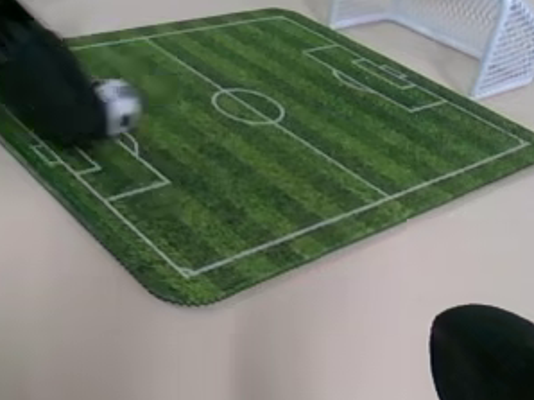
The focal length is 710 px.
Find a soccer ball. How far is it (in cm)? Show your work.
Pixel: (119, 97)
Edge pixels: (114, 79), (127, 130)
Span in the image = √((127 - 114)² + (130 - 79)²) = 53 px
Real span ≈ 2.1 cm
Distance = focal length × real span / span in the image = 710 × 2.1 / 53 = 28.1 cm
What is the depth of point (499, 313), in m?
0.091
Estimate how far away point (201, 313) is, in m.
0.222
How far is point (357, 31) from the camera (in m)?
0.436
